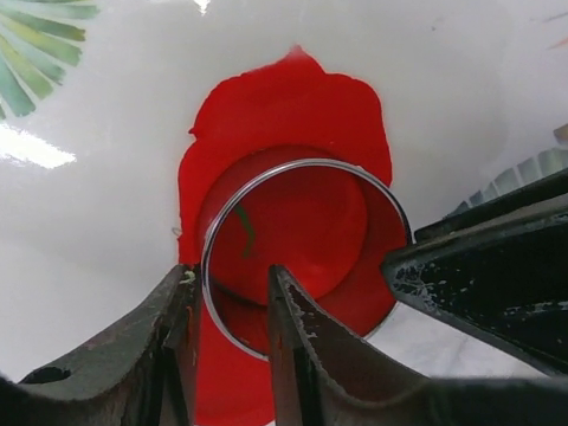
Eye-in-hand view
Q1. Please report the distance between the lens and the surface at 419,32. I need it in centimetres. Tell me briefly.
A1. I'd say 18.3cm.

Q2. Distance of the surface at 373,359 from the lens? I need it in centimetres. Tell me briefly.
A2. I'd say 8.5cm.

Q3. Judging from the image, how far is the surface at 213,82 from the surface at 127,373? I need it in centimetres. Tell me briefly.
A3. About 11.9cm.

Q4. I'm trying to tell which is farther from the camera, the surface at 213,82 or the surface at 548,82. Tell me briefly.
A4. I'd go with the surface at 548,82.

